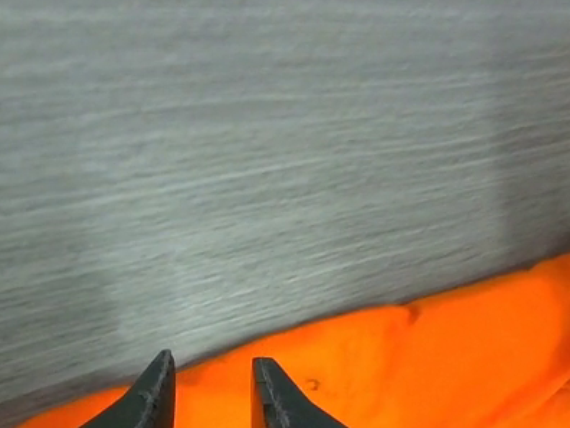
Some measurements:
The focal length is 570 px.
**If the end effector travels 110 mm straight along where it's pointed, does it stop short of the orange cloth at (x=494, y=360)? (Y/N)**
N.

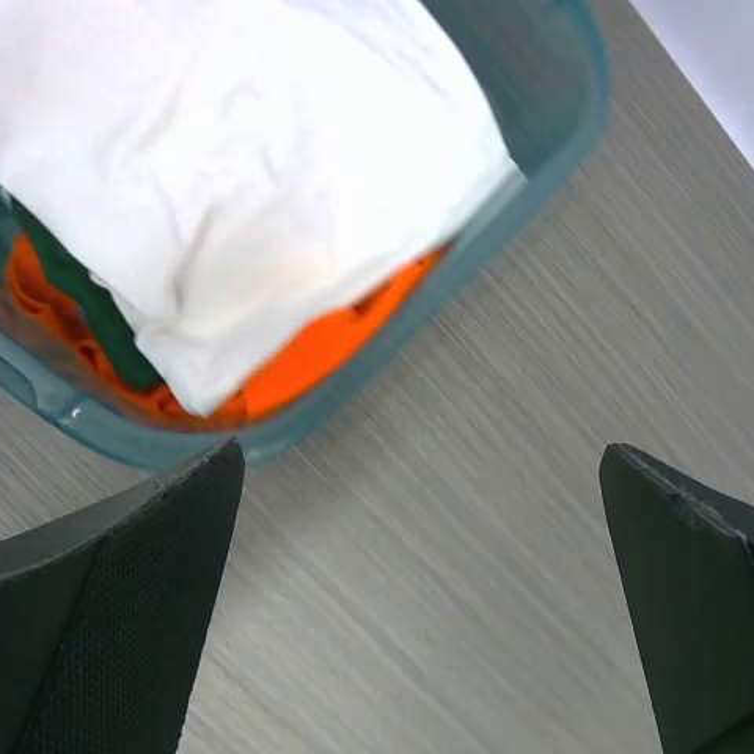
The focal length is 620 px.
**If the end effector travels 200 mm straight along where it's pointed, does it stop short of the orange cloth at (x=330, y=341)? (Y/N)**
N.

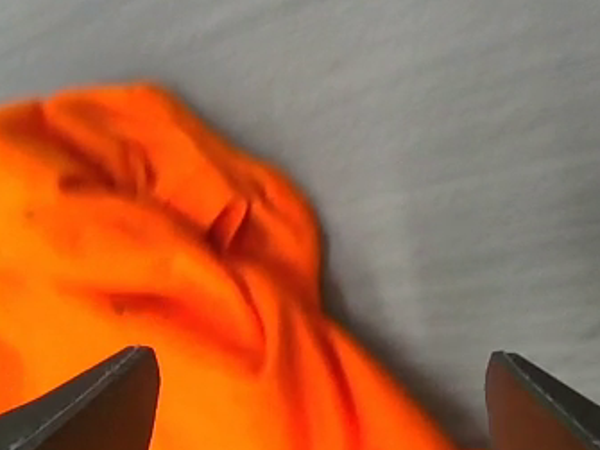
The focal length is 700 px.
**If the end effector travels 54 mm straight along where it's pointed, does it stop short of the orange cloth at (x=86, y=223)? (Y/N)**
Y.

